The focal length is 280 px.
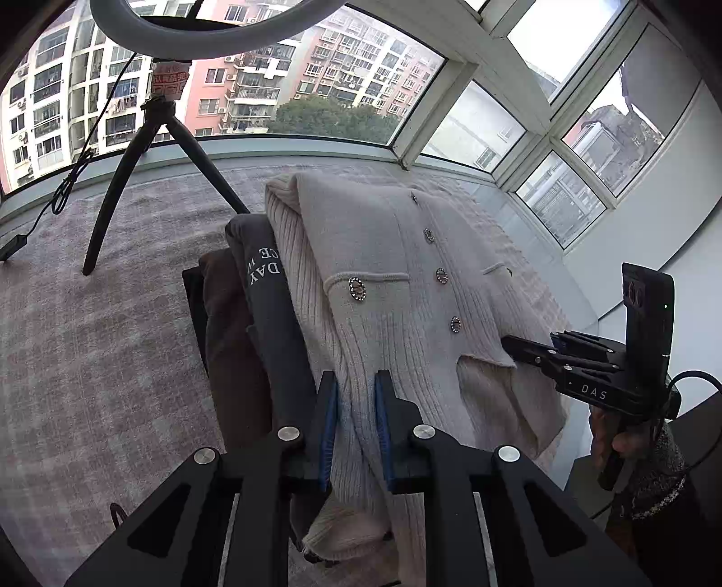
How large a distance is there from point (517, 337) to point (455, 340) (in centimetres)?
5.5

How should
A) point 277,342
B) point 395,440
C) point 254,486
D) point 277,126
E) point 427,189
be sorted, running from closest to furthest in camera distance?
point 254,486, point 395,440, point 277,342, point 277,126, point 427,189

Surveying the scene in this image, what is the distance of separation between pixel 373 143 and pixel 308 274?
547 mm

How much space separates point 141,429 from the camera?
15.0 centimetres

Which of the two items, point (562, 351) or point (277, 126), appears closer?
point (562, 351)

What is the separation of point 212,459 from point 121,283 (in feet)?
0.80

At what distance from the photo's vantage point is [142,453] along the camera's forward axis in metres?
0.14

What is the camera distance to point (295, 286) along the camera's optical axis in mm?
147

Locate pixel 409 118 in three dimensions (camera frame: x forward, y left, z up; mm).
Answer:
(515, -114, 420)

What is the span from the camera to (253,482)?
0.188 ft

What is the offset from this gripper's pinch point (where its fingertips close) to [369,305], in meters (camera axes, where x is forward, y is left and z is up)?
(0.010, -0.006, 0.035)

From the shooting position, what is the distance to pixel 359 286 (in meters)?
0.14

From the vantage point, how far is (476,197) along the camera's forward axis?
0.75 m

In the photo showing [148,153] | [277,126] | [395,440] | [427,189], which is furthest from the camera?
[427,189]

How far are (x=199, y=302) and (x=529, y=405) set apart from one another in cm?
26.6

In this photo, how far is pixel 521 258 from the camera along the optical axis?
653 mm

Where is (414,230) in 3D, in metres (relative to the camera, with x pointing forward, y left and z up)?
(0.185, -0.039, 0.052)

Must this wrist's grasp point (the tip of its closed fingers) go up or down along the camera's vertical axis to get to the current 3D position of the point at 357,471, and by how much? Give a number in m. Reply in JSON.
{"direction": "down", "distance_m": 0.036}

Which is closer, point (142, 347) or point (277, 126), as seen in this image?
point (142, 347)

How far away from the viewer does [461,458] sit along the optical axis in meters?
0.07

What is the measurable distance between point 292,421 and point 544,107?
112.4 centimetres

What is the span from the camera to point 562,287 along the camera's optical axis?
0.73 m

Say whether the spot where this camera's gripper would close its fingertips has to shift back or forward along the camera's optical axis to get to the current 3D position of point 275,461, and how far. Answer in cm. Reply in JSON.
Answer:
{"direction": "back", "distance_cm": 6.5}

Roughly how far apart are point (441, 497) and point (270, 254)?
0.15 meters

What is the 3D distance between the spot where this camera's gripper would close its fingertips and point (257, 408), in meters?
0.06

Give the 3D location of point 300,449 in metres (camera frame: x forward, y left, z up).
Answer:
(0.074, 0.017, -0.044)

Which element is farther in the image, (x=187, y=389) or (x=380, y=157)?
(x=380, y=157)
